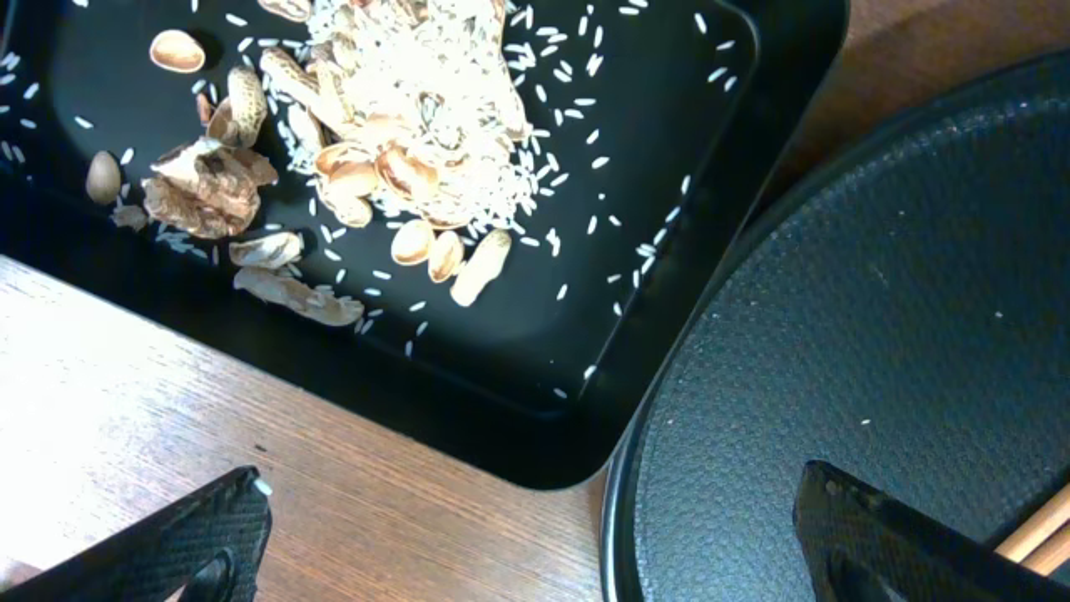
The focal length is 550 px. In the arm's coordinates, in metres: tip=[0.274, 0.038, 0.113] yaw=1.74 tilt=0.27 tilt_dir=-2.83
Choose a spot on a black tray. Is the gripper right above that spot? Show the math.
Black tray: pixel (507, 350)
Going straight down, the gripper lands at: (545, 329)
Error right in the image ≈ -0.015 m
Error up in the image ≈ -0.009 m
Image right, in the arm's axes = (cos(yaw), sin(yaw)) = (cos(1.74), sin(1.74)) = (-0.168, 0.986)
Image up, in the arm's axes = (-sin(yaw), cos(yaw)) = (-0.986, -0.168)
Move = error right × image right + error up × image up = -0.015 × (-0.168, 0.986) + (-0.009) × (-0.986, -0.168) = (0.011, -0.013) m
Goal = tip + move = (0.274, 0.038) + (0.011, -0.013) = (0.285, 0.025) m
Distance to move = √(0.011² + (-0.013)²) = 0.017 m
Lined up (within 0.02 m)? 0.017 < 0.02, so yes
